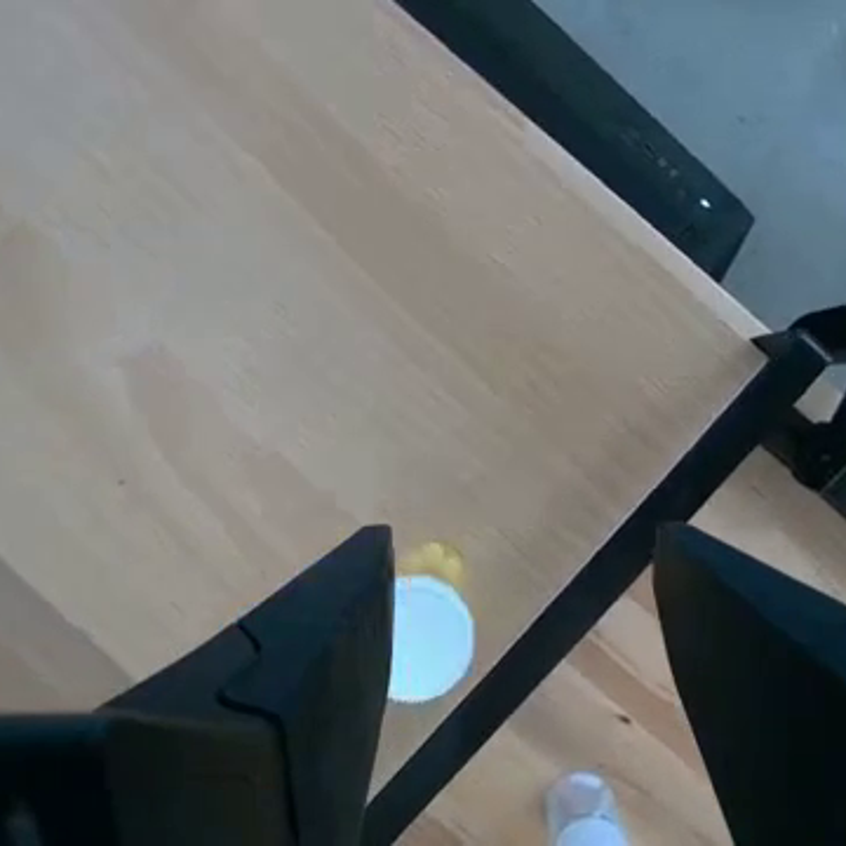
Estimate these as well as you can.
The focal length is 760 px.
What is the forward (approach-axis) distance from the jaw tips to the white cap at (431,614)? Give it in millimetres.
43 mm
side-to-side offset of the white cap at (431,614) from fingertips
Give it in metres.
0.018 m to the left
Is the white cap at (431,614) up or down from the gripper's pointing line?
down
